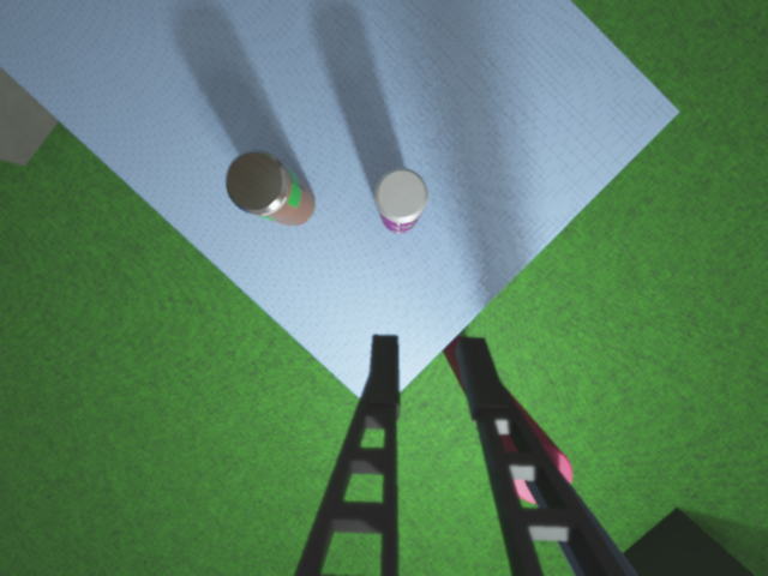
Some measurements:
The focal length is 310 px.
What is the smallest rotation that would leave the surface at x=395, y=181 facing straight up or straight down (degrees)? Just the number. 0
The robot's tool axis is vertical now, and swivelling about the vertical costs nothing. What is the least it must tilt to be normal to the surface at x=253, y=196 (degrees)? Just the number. 0
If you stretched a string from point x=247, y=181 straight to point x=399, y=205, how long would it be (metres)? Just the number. 0.158
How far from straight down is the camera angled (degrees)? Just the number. 6
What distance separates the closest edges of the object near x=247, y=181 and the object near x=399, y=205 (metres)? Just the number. 0.092
